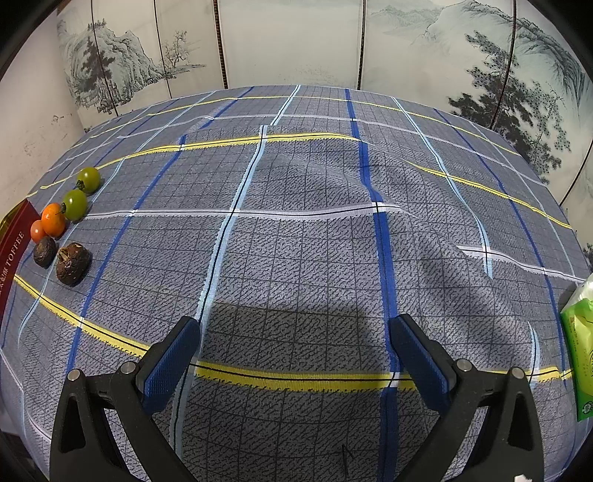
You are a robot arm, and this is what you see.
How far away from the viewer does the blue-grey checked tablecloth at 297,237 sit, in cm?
14.7 cm

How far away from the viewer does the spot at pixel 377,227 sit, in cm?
13.7 cm

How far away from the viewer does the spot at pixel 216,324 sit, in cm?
11.2 cm

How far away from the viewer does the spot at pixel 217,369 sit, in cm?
9.5 cm

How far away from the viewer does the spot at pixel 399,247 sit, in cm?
12.8 cm

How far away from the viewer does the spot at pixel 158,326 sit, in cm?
11.0 cm

